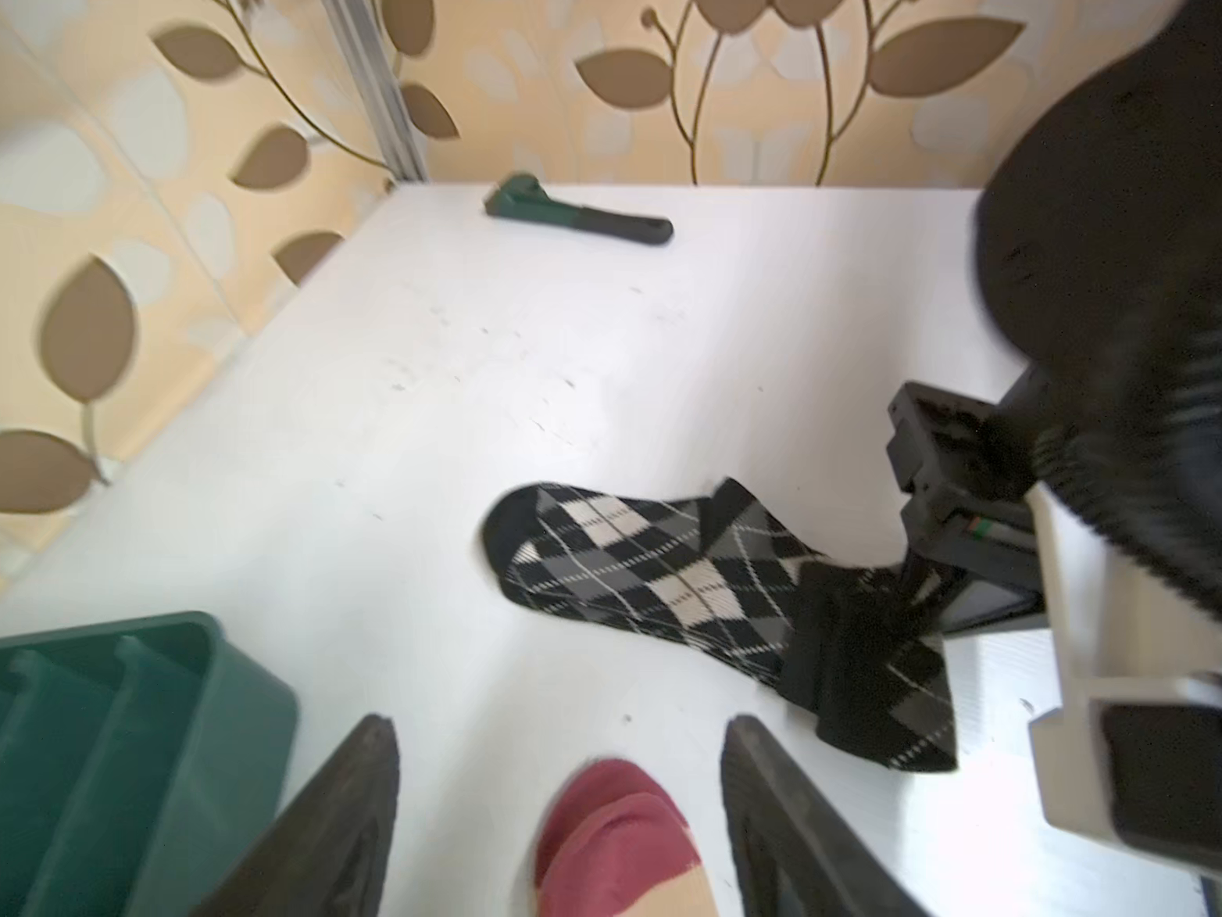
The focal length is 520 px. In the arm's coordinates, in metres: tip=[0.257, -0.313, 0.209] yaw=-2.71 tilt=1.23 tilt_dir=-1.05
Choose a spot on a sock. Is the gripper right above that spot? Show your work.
Sock: at (618, 856)
Where the gripper would land: (653, 875)
Gap right in the picture ≈ -0.014 m
Gap up in the picture ≈ 0.006 m
Picture right, in the arm's axes = (cos(yaw), sin(yaw)) = (cos(-2.71), sin(-2.71)) = (-0.908, -0.418)
Picture up, in the arm's axes = (-sin(yaw), cos(yaw)) = (0.418, -0.908)
Move = gap right × picture right + gap up × picture up = -0.014 × (-0.908, -0.418) + 0.006 × (0.418, -0.908) = (0.015, 0.000) m
Target = tip + move = (0.257, -0.313) + (0.015, 0.000) = (0.272, -0.313) m
Distance to move = √(0.015² + 0.000²) = 0.015 m
Lined up (within 0.02 m)? 0.015 < 0.02, so yes
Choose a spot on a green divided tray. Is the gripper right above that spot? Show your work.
Green divided tray: at (44, 775)
Where the gripper would land: (653, 875)
Gap right in the picture ≈ -0.297 m
Gap up in the picture ≈ 0.042 m
Picture right, in the arm's axes = (cos(yaw), sin(yaw)) = (cos(-2.71), sin(-2.71)) = (-0.908, -0.418)
Picture up, in the arm's axes = (-sin(yaw), cos(yaw)) = (0.418, -0.908)
Move = gap right × picture right + gap up × picture up = -0.297 × (-0.908, -0.418) + 0.042 × (0.418, -0.908) = (0.287, 0.086) m
Target = tip + move = (0.257, -0.313) + (0.287, 0.086) = (0.544, -0.227) m
Distance to move = √(0.287² + 0.086²) = 0.300 m
Lined up (within 0.02 m)? 0.300 ≥ 0.02, so no
